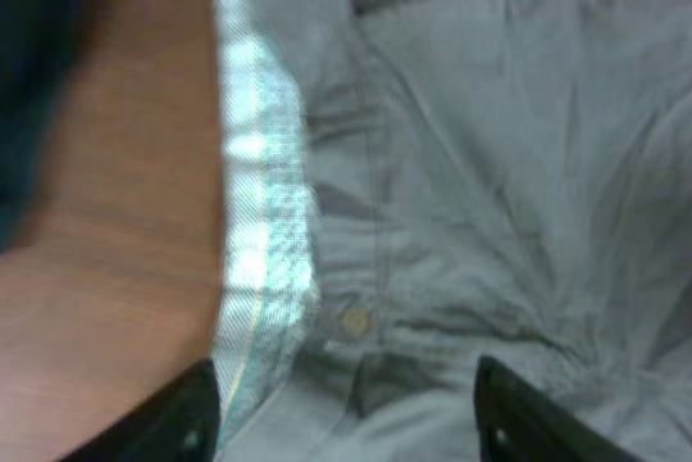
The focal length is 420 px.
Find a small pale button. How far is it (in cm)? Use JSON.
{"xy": [355, 320], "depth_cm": 24.7}
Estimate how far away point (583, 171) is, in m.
0.296
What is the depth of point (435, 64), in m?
0.270
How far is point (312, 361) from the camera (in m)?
0.239
